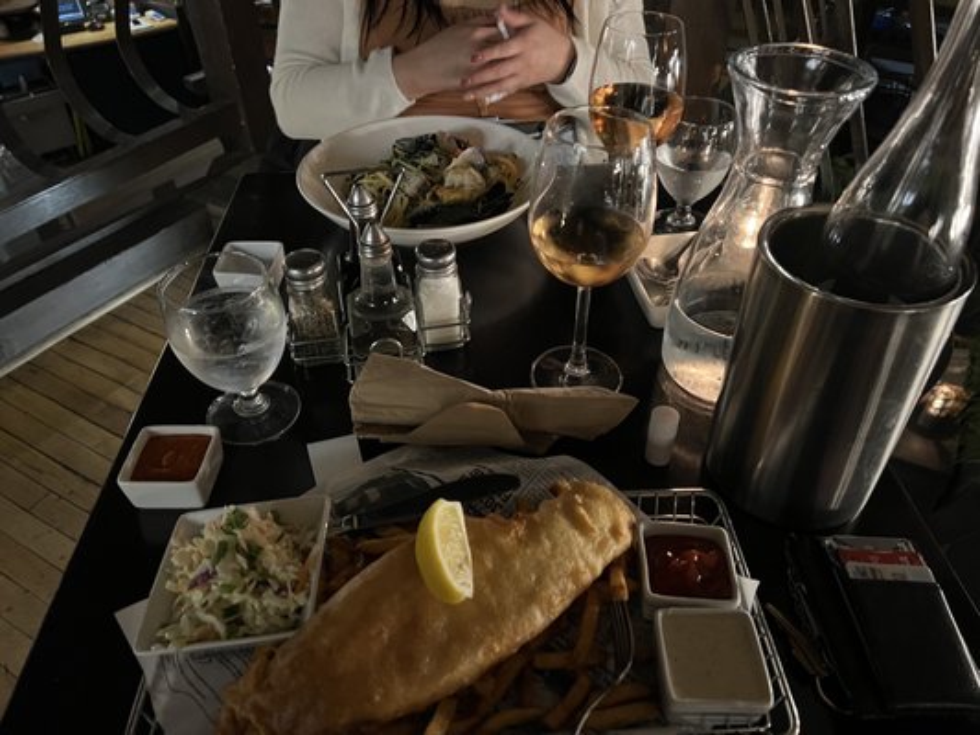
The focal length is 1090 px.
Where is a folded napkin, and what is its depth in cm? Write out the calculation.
Position in the image: (475, 410)
Edge pixels: (350, 399), (622, 418)
Apparent span = sqrt((622 - 350)^2 + (418 - 399)^2) = 273 px
Real span ≈ 18.5 cm
Depth = focal length * real span / apparent span = 1090 * 18.5 / 273 = 73.9 cm
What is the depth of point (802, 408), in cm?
65.8
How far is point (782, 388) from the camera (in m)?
0.661
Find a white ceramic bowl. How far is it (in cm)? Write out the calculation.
Position in the image: (381, 147)
Edge pixels: (296, 169), (530, 168)
Apparent span = sqrt((530 - 296)^2 + (169 - 168)^2) = 234 px
Real span ≈ 22.3 cm
Depth = focal length * real span / apparent span = 1090 * 22.3 / 234 = 103.9 cm
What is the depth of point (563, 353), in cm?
82.8
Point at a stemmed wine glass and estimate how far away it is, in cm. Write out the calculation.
Position in the image: (591, 221)
Edge pixels: (572, 383), (602, 107)
Apparent span = sqrt((602 - 572)^2 + (383 - 107)^2) = 278 px
Real span ≈ 19.3 cm
Depth = focal length * real span / apparent span = 1090 * 19.3 / 278 = 75.7 cm
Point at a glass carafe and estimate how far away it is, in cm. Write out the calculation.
Position in the image: (754, 192)
Edge pixels: (677, 383), (817, 48)
Apparent span = sqrt((817 - 677)^2 + (383 - 48)^2) = 363 px
Real span ≈ 25.4 cm
Depth = focal length * real span / apparent span = 1090 * 25.4 / 363 = 76.3 cm
